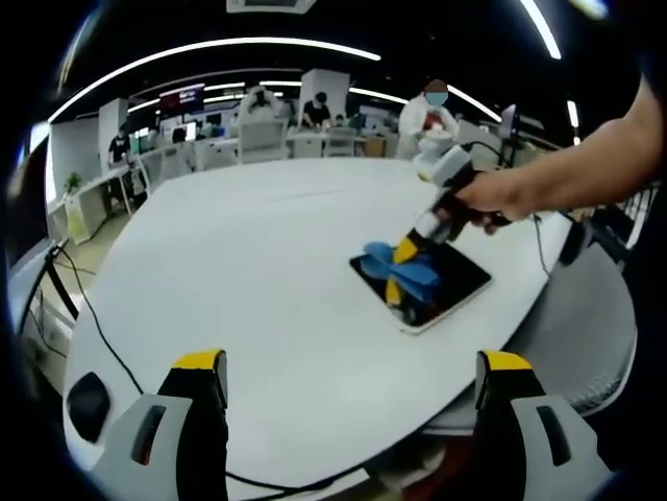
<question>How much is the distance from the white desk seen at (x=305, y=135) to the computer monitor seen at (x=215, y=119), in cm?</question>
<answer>322.4 centimeters.</answer>
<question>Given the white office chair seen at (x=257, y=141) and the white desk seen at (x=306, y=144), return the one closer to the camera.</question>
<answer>The white office chair.</answer>
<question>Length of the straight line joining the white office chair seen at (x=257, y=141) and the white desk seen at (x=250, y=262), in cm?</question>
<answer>194.6 centimeters.</answer>
